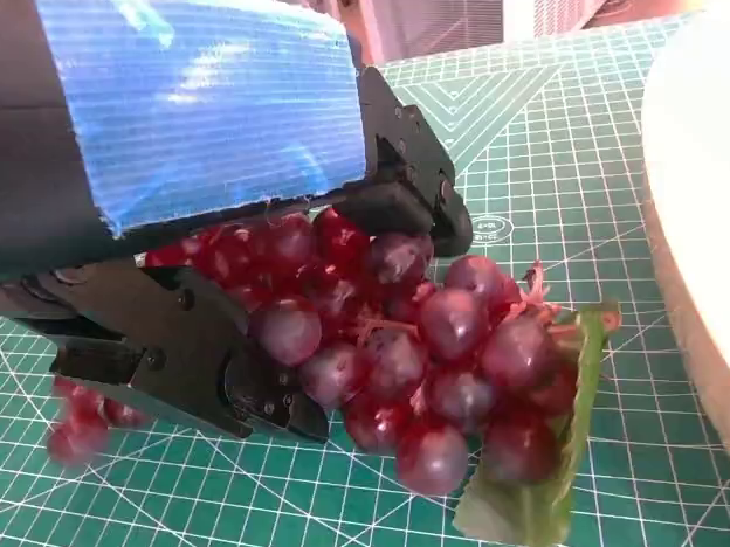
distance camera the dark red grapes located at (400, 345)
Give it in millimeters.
120 mm
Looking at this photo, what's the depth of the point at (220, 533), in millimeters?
133 mm
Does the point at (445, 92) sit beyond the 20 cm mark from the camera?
yes
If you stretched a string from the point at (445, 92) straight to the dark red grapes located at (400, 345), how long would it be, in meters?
0.221 m
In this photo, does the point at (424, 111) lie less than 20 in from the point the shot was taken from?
yes
